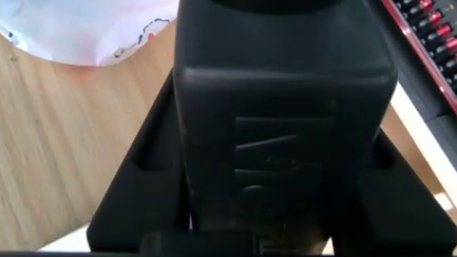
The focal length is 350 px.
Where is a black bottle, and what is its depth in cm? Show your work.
Position in the image: (286, 75)
Endpoints: (173, 71), (396, 71)
Size in the image = 396 - 173 = 223 px
Physical size: about 3.6 cm
Depth = focal length * physical size / size in the image = 350 * 3.6 / 223 = 5.7 cm
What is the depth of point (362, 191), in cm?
7.5
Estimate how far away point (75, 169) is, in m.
0.20
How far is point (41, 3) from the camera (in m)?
0.21
